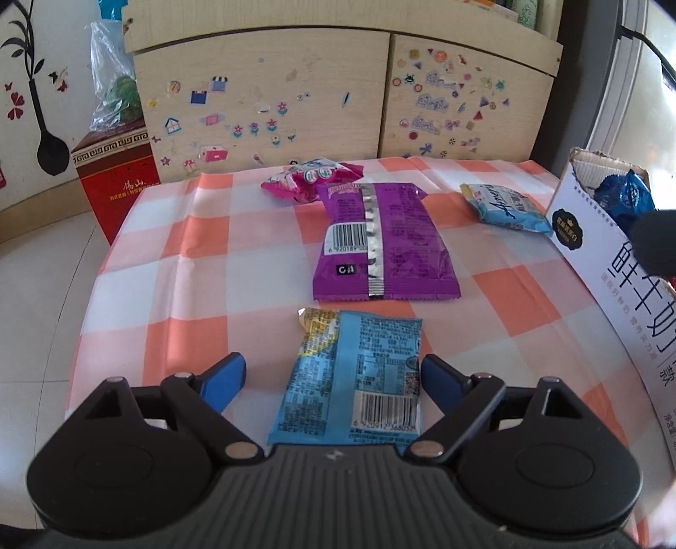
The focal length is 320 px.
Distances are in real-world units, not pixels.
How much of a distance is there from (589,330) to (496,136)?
0.304m

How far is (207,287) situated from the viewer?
191mm

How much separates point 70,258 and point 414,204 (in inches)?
32.35

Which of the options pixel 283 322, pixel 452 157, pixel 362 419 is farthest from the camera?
pixel 452 157

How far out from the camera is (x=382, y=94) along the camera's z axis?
0.296m

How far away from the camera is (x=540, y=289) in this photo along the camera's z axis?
0.654 feet

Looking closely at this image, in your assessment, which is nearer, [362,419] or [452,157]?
[362,419]

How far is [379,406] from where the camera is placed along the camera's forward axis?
13.1 cm

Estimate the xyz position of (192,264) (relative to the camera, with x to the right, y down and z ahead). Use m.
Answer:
(-0.099, -0.013, 0.205)

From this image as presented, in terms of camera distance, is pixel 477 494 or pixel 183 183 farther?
pixel 183 183

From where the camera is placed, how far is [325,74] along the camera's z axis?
269mm

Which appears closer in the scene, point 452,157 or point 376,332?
point 376,332

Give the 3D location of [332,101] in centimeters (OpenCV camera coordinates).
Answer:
(-0.2, -19.2, 29.3)

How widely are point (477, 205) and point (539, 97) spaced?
263mm

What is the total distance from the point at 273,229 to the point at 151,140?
19.1 cm

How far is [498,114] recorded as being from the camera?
1.095 ft

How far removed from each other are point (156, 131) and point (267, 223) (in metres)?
0.178

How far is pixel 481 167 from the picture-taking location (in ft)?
1.158

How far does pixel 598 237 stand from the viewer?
18.0 centimetres

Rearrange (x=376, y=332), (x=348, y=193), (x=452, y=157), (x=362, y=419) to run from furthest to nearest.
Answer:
(x=452, y=157)
(x=348, y=193)
(x=376, y=332)
(x=362, y=419)

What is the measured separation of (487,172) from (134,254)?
39.0 cm

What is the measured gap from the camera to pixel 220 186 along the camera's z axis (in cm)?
29.1

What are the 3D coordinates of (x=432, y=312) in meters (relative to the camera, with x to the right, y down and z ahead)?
(0.059, 0.018, 0.184)
